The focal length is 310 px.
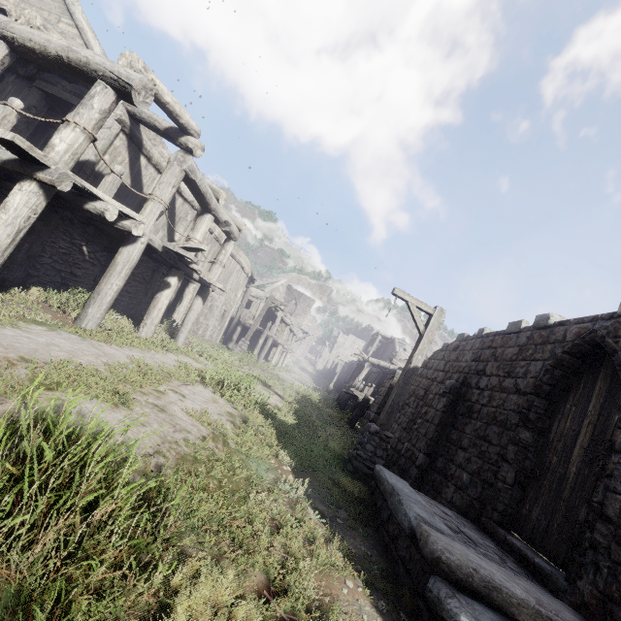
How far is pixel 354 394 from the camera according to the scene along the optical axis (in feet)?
62.2

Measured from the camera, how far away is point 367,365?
24500 mm

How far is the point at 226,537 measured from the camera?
290 cm

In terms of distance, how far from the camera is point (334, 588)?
3162 millimetres

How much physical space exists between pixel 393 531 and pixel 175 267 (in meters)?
8.32

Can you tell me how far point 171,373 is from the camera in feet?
21.3

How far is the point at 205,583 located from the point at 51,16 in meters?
13.7

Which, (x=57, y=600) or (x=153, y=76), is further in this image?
(x=153, y=76)

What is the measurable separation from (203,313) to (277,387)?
6569mm

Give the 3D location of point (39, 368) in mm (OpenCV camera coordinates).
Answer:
(-3098, 659, 3547)

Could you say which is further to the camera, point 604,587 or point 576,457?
point 576,457

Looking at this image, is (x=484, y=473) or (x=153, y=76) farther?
(x=484, y=473)

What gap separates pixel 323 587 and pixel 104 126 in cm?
1023

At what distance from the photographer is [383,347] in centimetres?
4659

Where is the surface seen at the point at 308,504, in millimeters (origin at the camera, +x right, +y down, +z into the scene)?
(-35, 2779, 4457)

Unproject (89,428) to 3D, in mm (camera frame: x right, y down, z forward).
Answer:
(-1545, 825, 2174)

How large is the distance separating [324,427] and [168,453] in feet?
27.1

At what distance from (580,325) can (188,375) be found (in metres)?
8.54

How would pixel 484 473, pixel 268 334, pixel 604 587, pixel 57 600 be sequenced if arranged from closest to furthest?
1. pixel 57 600
2. pixel 604 587
3. pixel 484 473
4. pixel 268 334

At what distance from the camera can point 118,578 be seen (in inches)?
74.2

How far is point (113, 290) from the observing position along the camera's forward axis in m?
6.99

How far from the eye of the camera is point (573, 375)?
6.22 metres

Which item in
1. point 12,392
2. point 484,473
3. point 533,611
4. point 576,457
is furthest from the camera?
point 484,473
